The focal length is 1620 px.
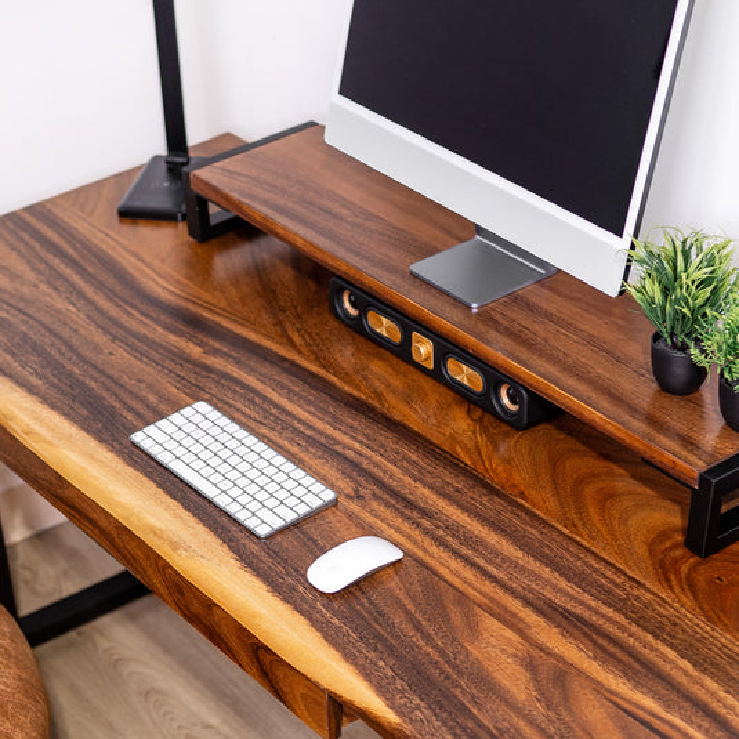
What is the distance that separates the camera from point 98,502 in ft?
6.94

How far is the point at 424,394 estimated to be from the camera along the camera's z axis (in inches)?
90.0

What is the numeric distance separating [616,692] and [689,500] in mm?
342

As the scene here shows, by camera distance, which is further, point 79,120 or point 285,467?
point 79,120

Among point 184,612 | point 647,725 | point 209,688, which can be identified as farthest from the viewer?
point 209,688

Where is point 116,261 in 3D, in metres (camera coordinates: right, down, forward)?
(-0.41, -0.18, 2.64)

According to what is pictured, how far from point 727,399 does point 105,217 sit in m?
1.24

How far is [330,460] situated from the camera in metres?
2.16

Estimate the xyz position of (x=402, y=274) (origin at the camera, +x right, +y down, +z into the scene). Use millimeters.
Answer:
(45, -133, 2300)

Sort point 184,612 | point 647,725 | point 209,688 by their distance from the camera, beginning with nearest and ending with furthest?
point 647,725
point 184,612
point 209,688

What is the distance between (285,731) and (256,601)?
90 centimetres

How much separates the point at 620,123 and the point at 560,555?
20.9 inches

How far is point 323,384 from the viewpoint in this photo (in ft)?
7.58

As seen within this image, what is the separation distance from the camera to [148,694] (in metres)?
2.83

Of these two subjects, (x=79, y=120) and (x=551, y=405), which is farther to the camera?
(x=79, y=120)

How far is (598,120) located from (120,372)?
2.56ft

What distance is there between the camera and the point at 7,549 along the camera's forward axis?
10.3 feet

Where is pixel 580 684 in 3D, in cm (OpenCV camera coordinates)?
(23, 35, 181)

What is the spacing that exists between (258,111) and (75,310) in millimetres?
653

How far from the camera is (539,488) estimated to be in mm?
2105

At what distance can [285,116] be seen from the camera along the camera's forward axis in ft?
9.61

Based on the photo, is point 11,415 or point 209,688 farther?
point 209,688

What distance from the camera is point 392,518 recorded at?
205cm
